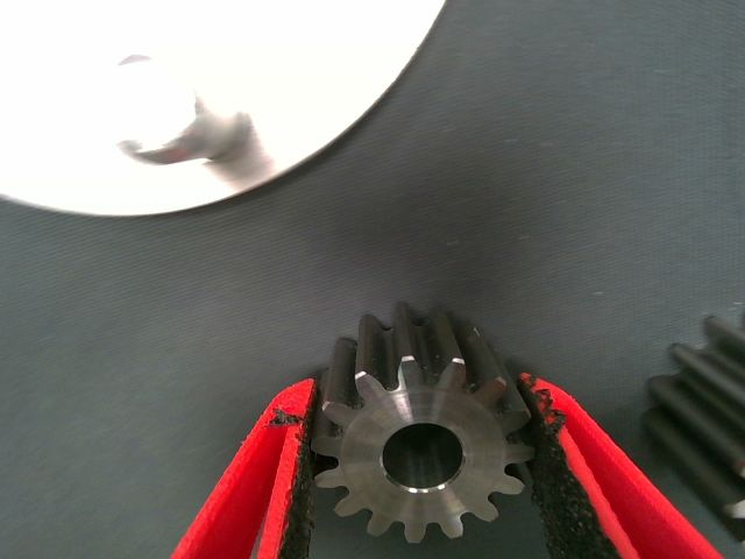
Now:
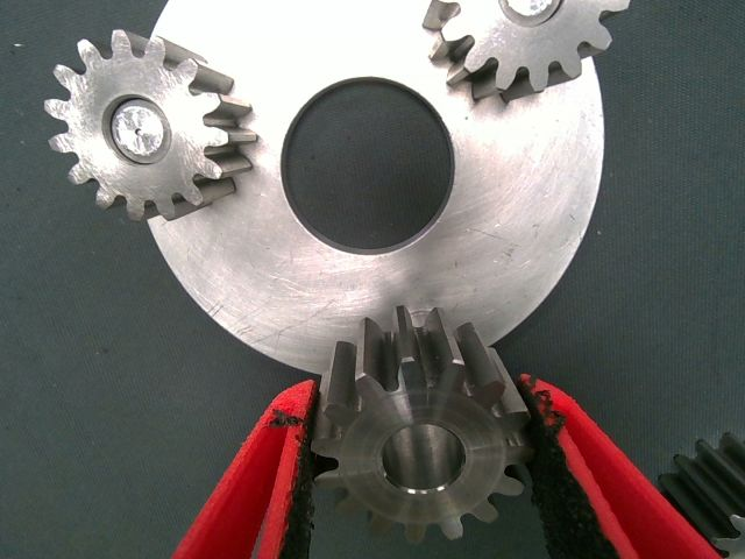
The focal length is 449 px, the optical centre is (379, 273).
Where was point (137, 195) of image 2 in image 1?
out of view
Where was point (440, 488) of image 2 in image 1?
moved
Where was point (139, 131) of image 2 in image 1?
out of view
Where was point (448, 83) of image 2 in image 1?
out of view
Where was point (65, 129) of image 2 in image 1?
out of view
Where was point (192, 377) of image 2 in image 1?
out of view
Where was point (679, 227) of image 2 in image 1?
out of view
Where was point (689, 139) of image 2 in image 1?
out of view
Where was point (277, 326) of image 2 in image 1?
out of view
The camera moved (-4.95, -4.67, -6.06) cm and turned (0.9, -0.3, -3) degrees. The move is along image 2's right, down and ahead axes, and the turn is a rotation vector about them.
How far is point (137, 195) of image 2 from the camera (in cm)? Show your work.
Same point in image 1: out of view, so can't triangulate
Depth ~ 10.6 cm
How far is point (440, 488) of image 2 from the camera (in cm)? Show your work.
Same point in image 1: it moved, so can't triangulate
Depth ~ 8.4 cm
